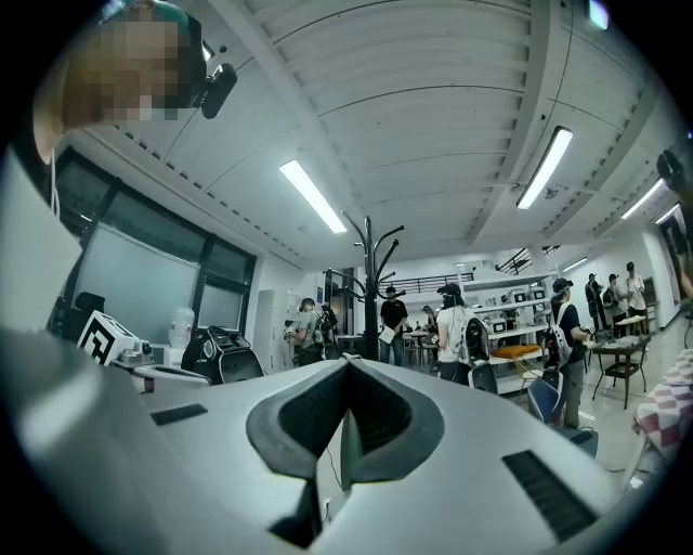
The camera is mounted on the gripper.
Report the depth value at the surface at 284,145. Measure in cm. Answer in a sentence.
Answer:
The depth is 130 cm.
How far back from the lens is the surface at 291,350? Measure in cm. Answer in a sentence.
Answer:
That's 276 cm.
What distance separates the surface at 205,293 from the camera? Measure in cm. Answer in a sentence.
Answer:
It's about 206 cm away.
Which is closer: the surface at 220,297, the surface at 250,270? Tell me briefly.
Answer:
Going with the surface at 220,297.
what depth is the surface at 256,325 at
Measure in cm. Tell me briefly.
Answer:
Estimated at 254 cm.
